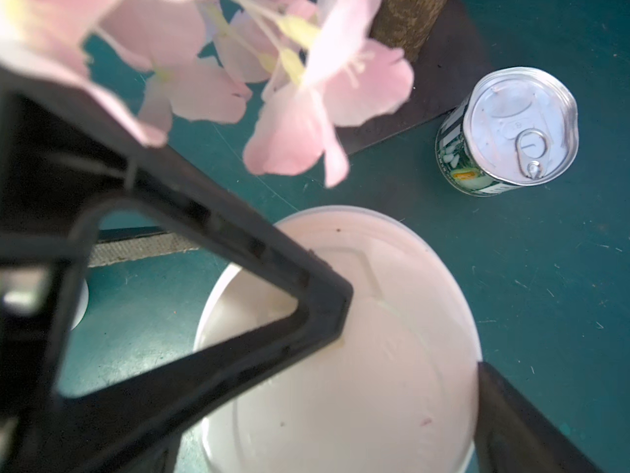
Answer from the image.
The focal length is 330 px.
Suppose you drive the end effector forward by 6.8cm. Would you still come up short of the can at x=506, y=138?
yes
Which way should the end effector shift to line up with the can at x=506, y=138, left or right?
For the can at x=506, y=138, it's right.
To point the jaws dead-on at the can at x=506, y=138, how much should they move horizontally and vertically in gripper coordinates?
Shift 12.3cm right and 2.9cm up.
